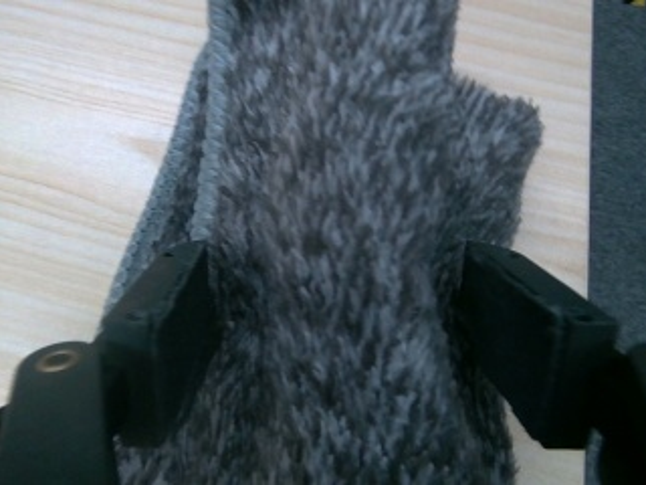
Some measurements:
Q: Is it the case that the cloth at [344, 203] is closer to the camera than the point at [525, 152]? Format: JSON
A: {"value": true}
